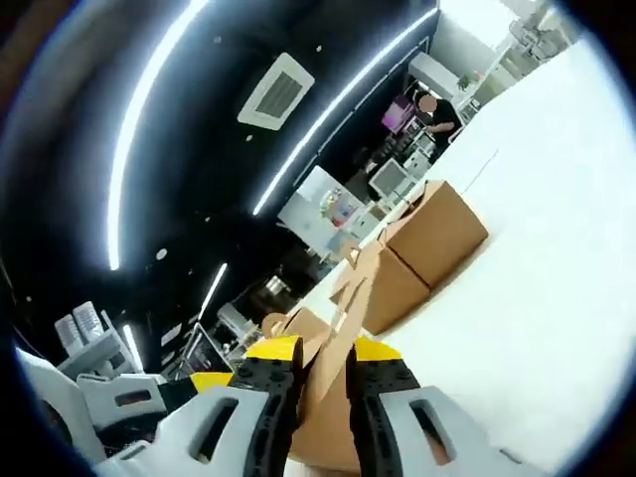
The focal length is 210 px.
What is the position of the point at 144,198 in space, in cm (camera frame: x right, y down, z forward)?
(-191.4, -43.8, 161.1)

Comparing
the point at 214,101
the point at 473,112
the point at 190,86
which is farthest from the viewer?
the point at 473,112

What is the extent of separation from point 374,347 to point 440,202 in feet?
0.555

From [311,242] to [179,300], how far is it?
3687 millimetres

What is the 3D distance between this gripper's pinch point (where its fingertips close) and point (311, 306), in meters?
0.701

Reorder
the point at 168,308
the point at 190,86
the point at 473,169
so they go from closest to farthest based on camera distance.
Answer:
the point at 473,169 < the point at 190,86 < the point at 168,308

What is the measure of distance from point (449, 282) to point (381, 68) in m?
5.214

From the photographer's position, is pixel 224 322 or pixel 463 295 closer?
pixel 463 295

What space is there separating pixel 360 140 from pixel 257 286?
4500 mm

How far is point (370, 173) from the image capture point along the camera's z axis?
2.614 meters

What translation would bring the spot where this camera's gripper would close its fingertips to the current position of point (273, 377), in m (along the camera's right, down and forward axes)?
(-0.029, -0.006, -0.065)

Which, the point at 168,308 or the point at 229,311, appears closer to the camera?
the point at 168,308

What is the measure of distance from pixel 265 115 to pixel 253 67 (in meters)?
0.740

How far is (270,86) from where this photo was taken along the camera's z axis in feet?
5.970

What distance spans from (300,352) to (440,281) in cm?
19.3

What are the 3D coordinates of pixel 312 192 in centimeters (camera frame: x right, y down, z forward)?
(-22.1, -97.8, 431.1)

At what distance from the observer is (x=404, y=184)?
2408mm

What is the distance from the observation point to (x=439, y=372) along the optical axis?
0.119 m

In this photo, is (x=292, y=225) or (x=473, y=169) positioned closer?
(x=473, y=169)

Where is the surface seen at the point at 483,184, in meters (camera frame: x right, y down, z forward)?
(0.270, -0.092, 0.269)

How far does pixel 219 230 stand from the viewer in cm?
351.6

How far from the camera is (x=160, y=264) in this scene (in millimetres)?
2599

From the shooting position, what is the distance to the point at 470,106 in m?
2.521

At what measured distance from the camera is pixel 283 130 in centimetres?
286.2

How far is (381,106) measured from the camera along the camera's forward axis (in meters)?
4.552

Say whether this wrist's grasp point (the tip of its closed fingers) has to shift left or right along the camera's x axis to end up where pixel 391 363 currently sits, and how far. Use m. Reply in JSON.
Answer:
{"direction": "right", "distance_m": 0.018}

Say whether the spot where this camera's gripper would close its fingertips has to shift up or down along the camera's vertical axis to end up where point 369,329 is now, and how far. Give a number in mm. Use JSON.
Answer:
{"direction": "down", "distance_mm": 62}
